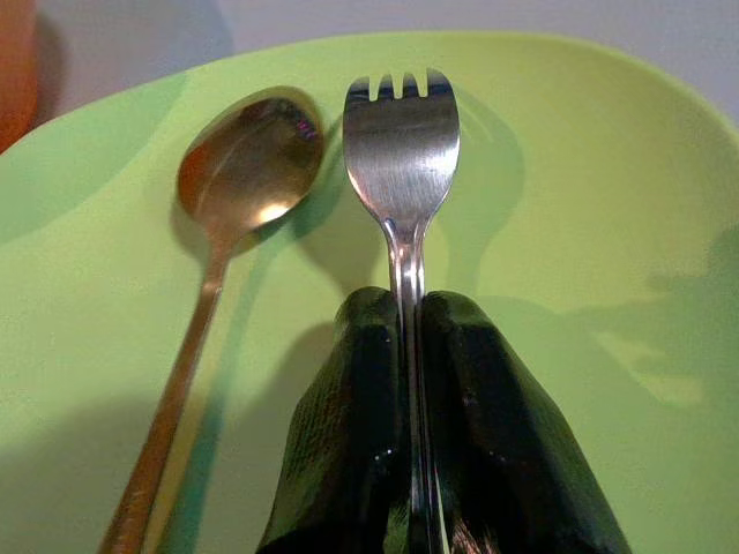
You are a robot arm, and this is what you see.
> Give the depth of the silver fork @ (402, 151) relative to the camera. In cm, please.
About 10.9 centimeters
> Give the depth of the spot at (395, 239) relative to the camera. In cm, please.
About 10.8 centimeters
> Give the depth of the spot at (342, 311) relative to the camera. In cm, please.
About 10.0 centimeters
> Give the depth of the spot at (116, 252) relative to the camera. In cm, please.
About 13.4 centimeters
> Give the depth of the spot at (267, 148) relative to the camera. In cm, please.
About 13.6 centimeters
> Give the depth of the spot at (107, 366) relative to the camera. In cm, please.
About 11.8 centimeters
